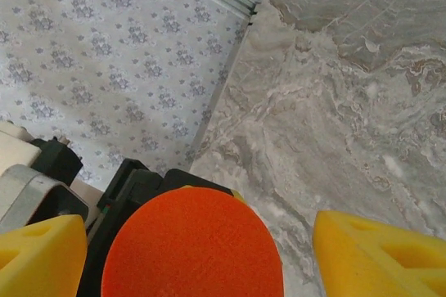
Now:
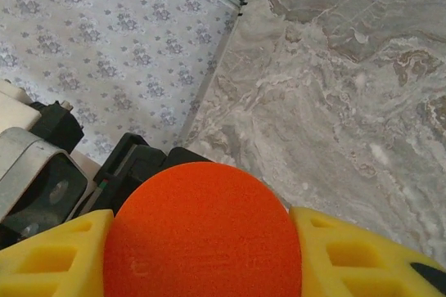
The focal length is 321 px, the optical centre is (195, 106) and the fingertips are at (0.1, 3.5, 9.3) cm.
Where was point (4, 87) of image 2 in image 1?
[7, 128]
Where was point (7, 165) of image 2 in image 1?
[11, 200]
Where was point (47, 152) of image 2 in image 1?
[46, 185]
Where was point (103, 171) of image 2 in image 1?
[105, 197]
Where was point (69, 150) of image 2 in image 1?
[68, 181]
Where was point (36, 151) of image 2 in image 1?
[36, 186]
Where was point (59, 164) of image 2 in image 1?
[58, 196]
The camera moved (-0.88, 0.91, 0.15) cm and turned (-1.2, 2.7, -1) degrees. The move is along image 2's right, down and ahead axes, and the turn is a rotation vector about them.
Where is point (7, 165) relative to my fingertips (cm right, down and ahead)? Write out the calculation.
Match in image 1: (11, 200)
Lens distortion: small
Without the rotation = (11, 200) rotated by (1.2, -2.7, 1) degrees = (-10, 192)
Disparity in y = 192 - 165 = 27 px
Pixels from centre = 192 - 106 = 86 px
Depth = (focal length * move down - pixels from centre * move ahead) / disparity = (321 * 0.91 - 86 * 0.15) / 27 = (292.11 - 12.9) / 27 = 279.21 / 27 = 10.3 cm
Right of the camera = (x - centre x) * depth / focal length = (7 - 195) * 10.3 / 321 = -6.0 cm
Down from the camera = (y - centre y) * depth / focal length = (165 - 106) * 10.3 / 321 = 1.9 cm
Offset = (right, down, depth) - fingertips = (-6.0, 1.9, 10.3) - (0.1, 3.5, 9.3) = (-6.1, -1.6, 1.0) cm
Would the fingertips close on that exact spot? no
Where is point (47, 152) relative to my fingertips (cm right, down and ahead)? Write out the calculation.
Match in image 1: (46, 185)
Lens distortion: small
Without the rotation = (46, 185) rotated by (1.2, -2.7, 1) degrees = (27, 177)
Disparity in y = 177 - 152 = 25 px
Pixels from centre = 177 - 106 = 71 px
Depth = (focal length * move down - pixels from centre * move ahead) / disparity = (321 * 0.91 - 71 * 0.15) / 25 = (292.11 - 10.65) / 25 = 281.46 / 25 = 11.3 cm
Right of the camera = (x - centre x) * depth / focal length = (47 - 195) * 11.3 / 321 = -5.2 cm
Down from the camera = (y - centre y) * depth / focal length = (152 - 106) * 11.3 / 321 = 1.6 cm
Offset = (right, down, depth) - fingertips = (-5.2, 1.6, 11.3) - (0.1, 3.5, 9.3) = (-5.3, -1.9, 2.0) cm
Would the fingertips close on that exact spot? no
